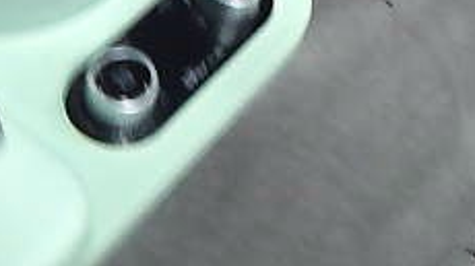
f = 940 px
Question: Across, is the knob at (120,83) bigger than 0.7in?
Answer: yep

